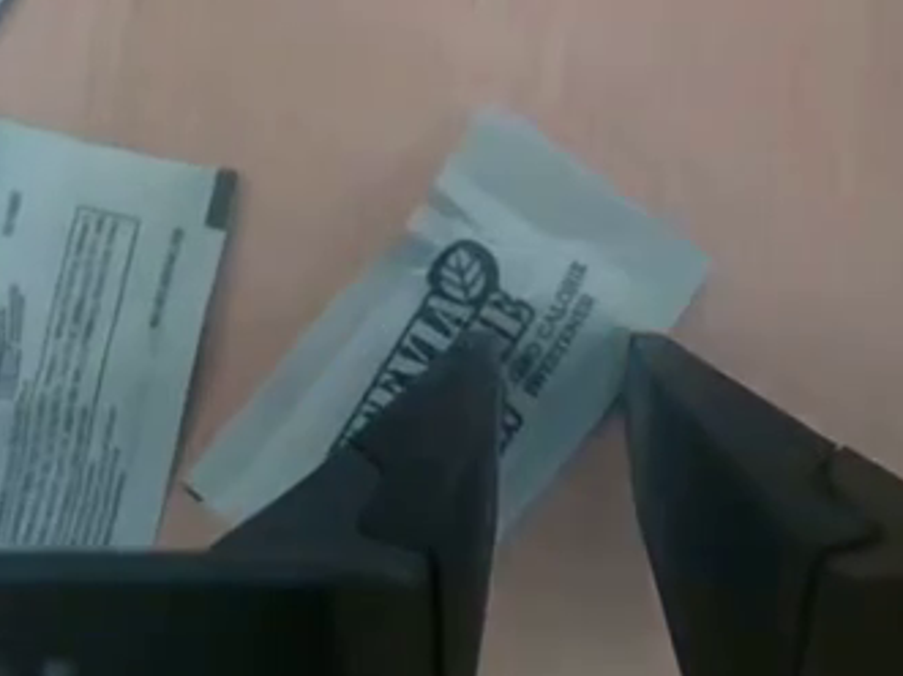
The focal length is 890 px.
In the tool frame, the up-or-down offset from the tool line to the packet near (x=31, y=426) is 1mm down.
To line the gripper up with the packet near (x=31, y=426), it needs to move 63mm left.
